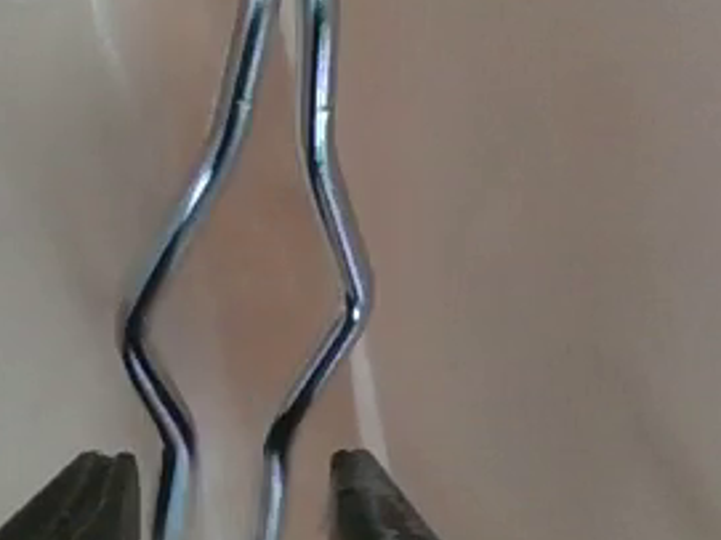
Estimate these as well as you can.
> Please tell me the depth of the spot at pixel column 599, row 158 as seen from the camera. Report lengths in cm. Answer in JSON.
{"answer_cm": 11.7}
> the spot at pixel column 434, row 163 vs the spot at pixel column 270, row 121, which is further away
Answer in JSON.
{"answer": "spot at pixel column 270, row 121"}
> what is distance of the spot at pixel column 477, row 530 to the camera
Report lengths in cm. Answer in JSON.
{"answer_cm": 15.6}
> Can you tell how far the spot at pixel column 714, row 403 is from the camera in cm? Answer in JSON.
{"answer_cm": 11.4}
> Which of the spot at pixel column 203, row 115 and the spot at pixel column 488, row 33 is the camera farther from? Answer in JSON.
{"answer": "spot at pixel column 203, row 115"}
> Measure the spot at pixel column 477, row 530 to the spot at pixel column 434, row 163, straight line. Report lengths in cm. Answer in JSON.
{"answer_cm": 5.1}
> How long would a straight line from the spot at pixel column 599, row 158 to the spot at pixel column 203, row 115 be in cm? Answer in JSON.
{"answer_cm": 7.6}
> Distance, the spot at pixel column 488, row 33 to the spot at pixel column 714, row 403 in cm? Answer in JSON.
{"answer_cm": 4.5}
